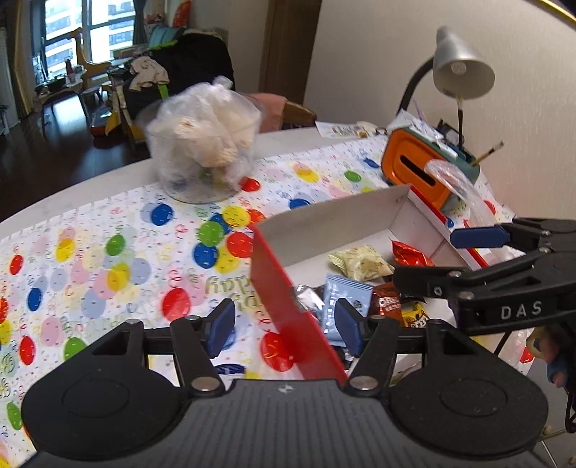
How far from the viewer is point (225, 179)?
46.4 cm

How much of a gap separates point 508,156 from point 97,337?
0.979 metres

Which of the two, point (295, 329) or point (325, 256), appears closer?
point (295, 329)

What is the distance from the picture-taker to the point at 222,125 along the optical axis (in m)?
0.399

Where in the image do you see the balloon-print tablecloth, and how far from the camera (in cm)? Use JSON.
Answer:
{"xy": [107, 252], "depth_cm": 37.2}

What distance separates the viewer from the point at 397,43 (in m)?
0.679

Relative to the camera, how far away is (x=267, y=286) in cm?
31.4

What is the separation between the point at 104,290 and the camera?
327 millimetres

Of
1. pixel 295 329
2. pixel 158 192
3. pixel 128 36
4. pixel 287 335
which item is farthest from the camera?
pixel 128 36

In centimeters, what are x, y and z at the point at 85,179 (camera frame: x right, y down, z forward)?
(-147.7, -44.7, 155.9)

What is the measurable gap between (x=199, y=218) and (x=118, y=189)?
0.208 m

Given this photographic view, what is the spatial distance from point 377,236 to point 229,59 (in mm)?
1908

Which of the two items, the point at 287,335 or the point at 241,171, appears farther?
the point at 241,171

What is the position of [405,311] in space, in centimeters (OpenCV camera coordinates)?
(17.1, 10.2, 34.8)

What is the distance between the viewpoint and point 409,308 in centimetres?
35.0

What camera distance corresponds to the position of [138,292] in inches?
13.28

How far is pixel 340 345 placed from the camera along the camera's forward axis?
0.960 feet

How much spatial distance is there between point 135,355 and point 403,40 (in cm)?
102.1
